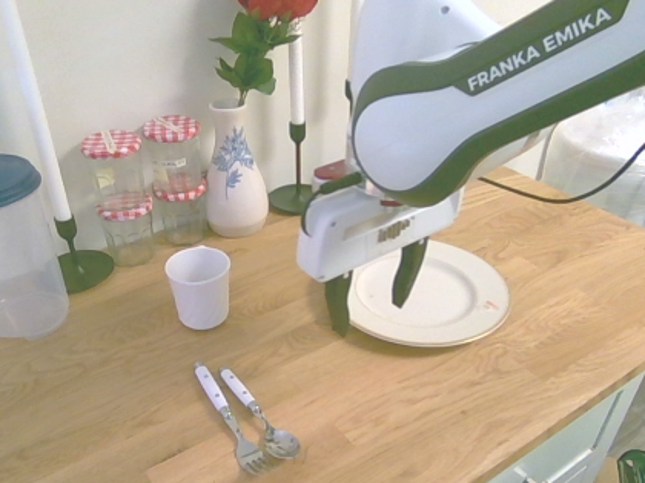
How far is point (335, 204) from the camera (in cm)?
54.2
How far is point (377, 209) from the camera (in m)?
0.567
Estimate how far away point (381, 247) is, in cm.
60.1
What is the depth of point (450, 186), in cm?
39.9
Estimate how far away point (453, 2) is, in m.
0.449
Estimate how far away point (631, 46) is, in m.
0.303
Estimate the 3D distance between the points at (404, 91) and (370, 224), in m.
0.202
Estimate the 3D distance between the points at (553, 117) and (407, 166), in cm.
9.3
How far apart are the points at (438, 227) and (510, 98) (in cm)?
29.8
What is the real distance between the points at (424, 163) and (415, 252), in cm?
26.9
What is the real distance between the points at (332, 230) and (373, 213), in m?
0.050
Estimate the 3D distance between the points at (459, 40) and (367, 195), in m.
0.153
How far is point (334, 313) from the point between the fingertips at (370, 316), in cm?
5.8
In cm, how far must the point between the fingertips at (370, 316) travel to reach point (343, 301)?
7.7
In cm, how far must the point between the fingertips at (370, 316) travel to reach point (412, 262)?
7.8
